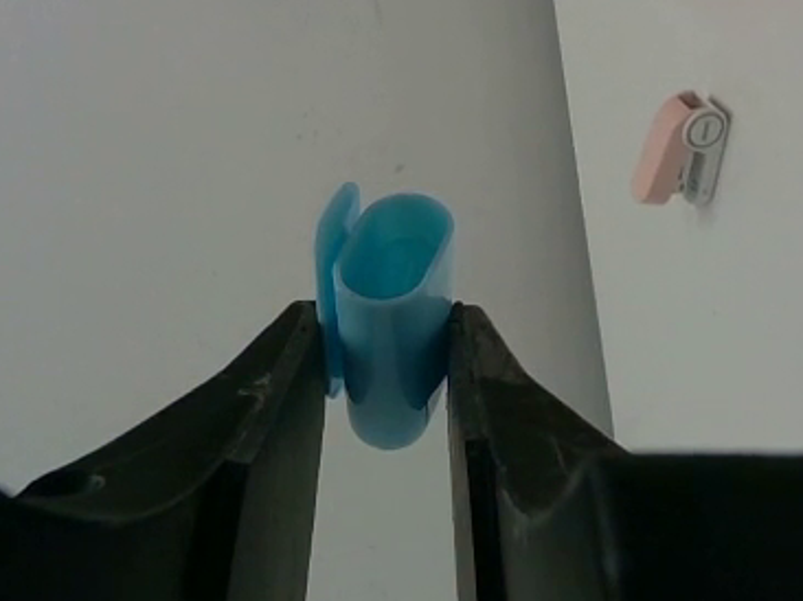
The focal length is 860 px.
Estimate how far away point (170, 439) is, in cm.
8.8
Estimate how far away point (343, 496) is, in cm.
70.8
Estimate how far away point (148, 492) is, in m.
0.07
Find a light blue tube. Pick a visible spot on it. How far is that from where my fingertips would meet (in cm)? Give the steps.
Where the fingertips would meet: at (384, 323), depth ≈ 14.9 cm
Light blue tube: at (385, 255), depth ≈ 12.6 cm
Ahead = object depth - fingertip depth = 12.6 - 14.9 = -2.3 cm
Right of the fingertips ≈ 0.1 cm
Down from the fingertips ≈ -1.2 cm
Distance = √(ahead² + right² + down²) = √((-2.3)² + 0.1² + (-1.2)²) = 2.6 cm
